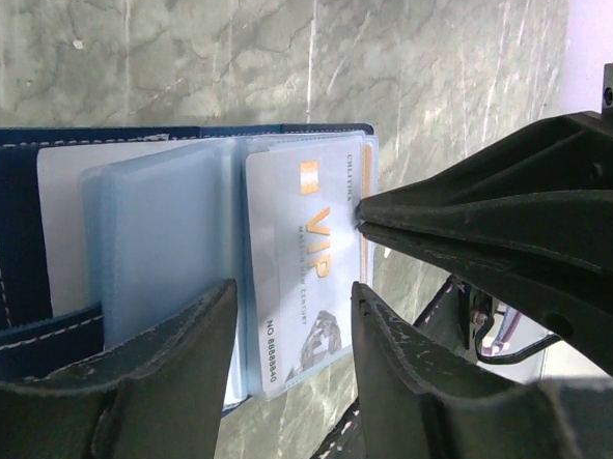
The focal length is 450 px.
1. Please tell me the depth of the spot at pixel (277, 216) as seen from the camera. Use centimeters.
Relative to the camera, the spot at pixel (277, 216) sits at a depth of 14.8 centimeters.
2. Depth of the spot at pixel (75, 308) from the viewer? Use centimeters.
From the viewpoint of this photo, the spot at pixel (75, 308) is 10.9 centimeters away.
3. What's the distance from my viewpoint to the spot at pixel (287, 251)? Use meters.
The z-distance from the camera to the spot at pixel (287, 251) is 0.154 meters.
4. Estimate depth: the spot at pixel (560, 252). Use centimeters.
The range from the camera to the spot at pixel (560, 252) is 11.3 centimeters.
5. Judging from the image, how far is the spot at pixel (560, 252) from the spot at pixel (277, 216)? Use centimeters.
A string stretched from the spot at pixel (560, 252) to the spot at pixel (277, 216) would measure 8.3 centimeters.
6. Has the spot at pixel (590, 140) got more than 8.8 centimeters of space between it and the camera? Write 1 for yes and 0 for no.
1
